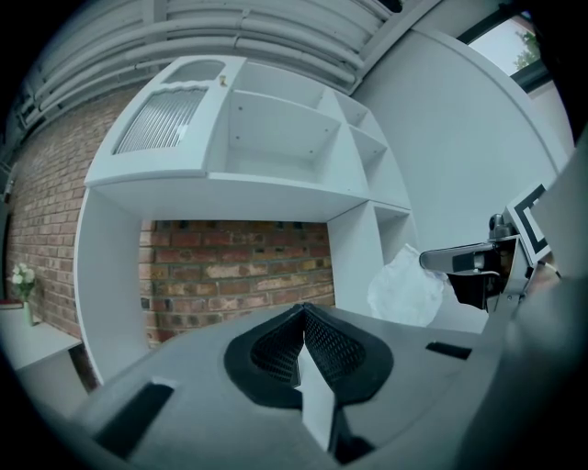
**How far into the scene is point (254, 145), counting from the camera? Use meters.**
0.493 m.

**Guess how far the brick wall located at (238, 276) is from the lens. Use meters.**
0.465 m.

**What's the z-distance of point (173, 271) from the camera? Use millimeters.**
378 mm.

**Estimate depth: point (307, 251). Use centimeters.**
58.7 cm.

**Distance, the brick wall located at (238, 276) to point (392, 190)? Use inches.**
28.5 in.

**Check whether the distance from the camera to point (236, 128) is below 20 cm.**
No.

